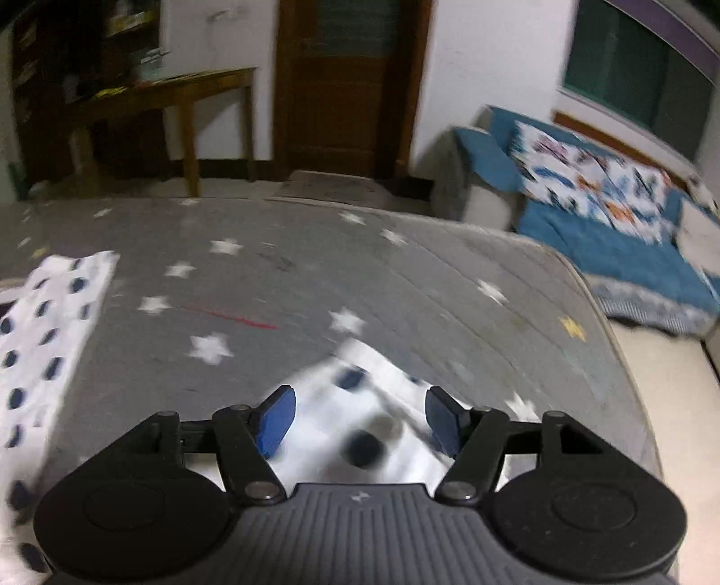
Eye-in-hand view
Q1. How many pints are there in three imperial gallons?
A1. There are 24 pints in three imperial gallons.

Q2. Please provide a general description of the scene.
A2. A grey surface with a star pattern fills the foreground, with white cloths bearing dark spots lying on it and a black gripper at the lower edge. Behind it are a wooden table, a brown door and a blue-covered sofa with patterned cushions against pale walls.

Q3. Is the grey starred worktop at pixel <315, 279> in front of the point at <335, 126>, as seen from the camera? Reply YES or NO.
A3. YES

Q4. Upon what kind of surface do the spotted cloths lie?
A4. A grey surface patterned with stars.

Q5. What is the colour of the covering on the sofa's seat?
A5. The covering on the sofa's seat is blue.

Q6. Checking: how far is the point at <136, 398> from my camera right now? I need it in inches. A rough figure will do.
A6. Roughly 7 inches.

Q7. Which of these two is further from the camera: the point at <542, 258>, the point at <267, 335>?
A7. It's the point at <542, 258>.

